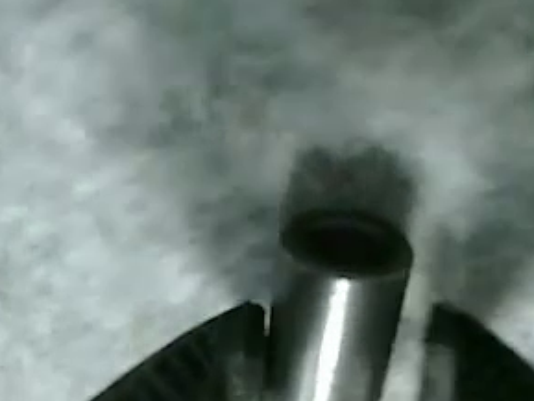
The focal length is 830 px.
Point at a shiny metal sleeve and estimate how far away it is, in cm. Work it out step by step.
Pixel: (337, 357)
Edge pixels: (267, 335), (390, 352)
Apparent span = √((390 - 267)² + (352 - 335)²) = 124 px
Actual span ≈ 1.6 cm
Depth = focal length × actual span / apparent span = 830 × 1.6 / 124 = 10.7 cm
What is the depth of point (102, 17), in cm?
10.6
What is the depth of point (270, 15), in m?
0.10
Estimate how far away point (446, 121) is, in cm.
10.9
